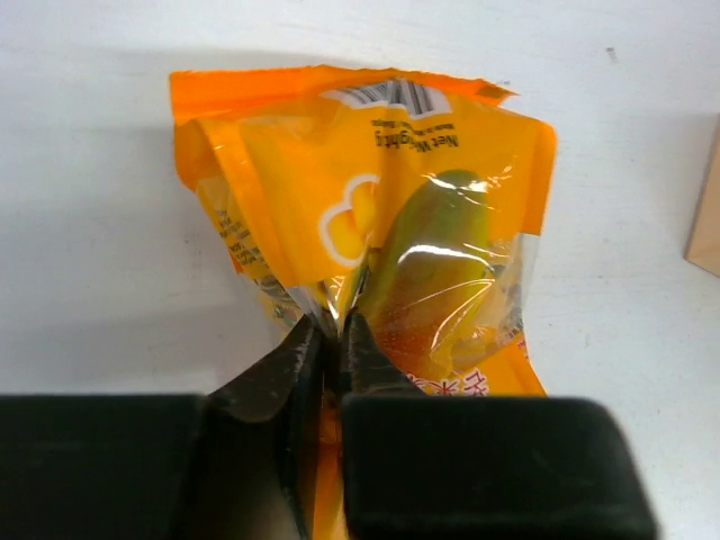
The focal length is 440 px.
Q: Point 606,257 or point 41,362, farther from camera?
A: Point 606,257.
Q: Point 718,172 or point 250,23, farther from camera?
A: Point 718,172.
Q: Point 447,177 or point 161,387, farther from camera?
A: Point 161,387.
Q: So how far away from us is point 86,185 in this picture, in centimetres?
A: About 17.4 centimetres.
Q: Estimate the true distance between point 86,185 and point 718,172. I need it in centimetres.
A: About 37.9 centimetres.
